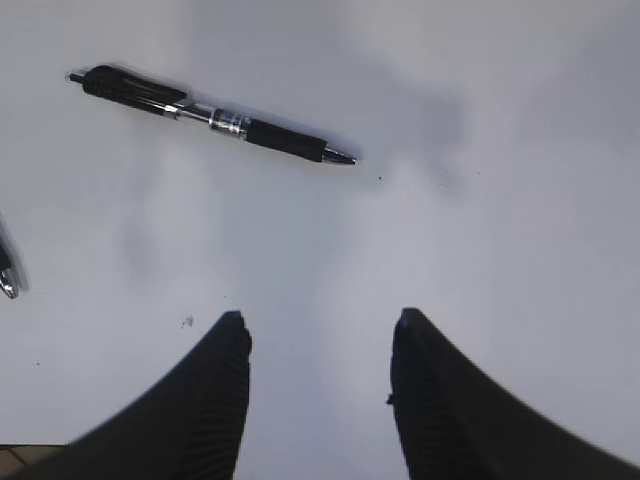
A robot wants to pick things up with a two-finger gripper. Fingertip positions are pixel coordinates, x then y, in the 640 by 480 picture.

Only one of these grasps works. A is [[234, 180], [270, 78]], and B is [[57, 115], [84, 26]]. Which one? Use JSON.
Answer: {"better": "A", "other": "slips"}

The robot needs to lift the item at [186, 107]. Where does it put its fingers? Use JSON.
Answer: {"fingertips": [[220, 169], [244, 77]]}

